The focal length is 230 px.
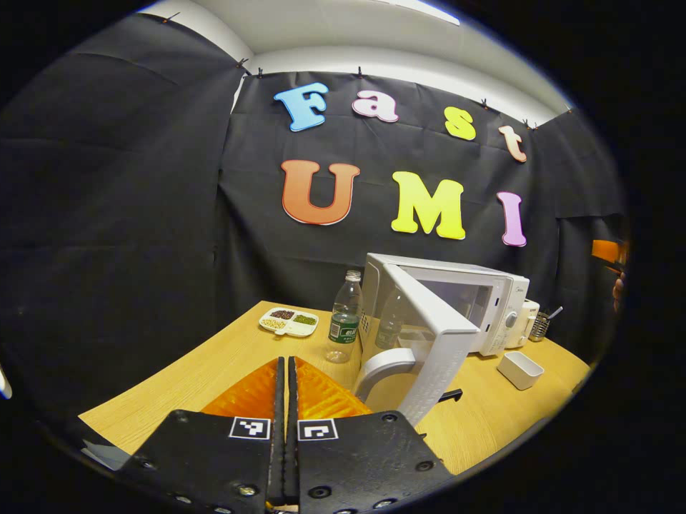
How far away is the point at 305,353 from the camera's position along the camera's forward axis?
1.493ft

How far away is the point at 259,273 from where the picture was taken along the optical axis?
861 mm

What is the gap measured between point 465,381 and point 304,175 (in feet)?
3.024

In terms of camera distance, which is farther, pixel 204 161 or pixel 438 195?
pixel 438 195

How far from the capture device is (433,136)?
907 millimetres

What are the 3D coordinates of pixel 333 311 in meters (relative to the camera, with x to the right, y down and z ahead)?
(-0.017, 0.124, 0.446)

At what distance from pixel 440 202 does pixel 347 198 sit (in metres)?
0.408

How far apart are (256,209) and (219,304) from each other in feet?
1.558

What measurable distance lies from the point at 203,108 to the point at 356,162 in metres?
0.693

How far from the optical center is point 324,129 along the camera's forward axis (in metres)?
0.864

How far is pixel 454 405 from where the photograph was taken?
0.289m

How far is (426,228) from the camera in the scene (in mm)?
904

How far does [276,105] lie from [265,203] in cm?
58.9

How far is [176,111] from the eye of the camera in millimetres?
492

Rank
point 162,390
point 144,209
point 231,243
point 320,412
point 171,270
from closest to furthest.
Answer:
1. point 320,412
2. point 162,390
3. point 144,209
4. point 171,270
5. point 231,243

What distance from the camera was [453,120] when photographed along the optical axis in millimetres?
900

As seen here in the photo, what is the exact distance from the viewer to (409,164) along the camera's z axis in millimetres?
901

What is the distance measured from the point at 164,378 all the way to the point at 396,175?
1.037 m

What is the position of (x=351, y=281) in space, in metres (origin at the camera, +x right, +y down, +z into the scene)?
(0.017, 0.054, 0.444)

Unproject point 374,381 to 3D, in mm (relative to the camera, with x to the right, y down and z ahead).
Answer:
(27, 100, 141)

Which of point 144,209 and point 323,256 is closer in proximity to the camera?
point 144,209

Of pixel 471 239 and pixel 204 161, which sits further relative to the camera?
pixel 471 239

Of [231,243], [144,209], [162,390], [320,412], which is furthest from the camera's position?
[231,243]
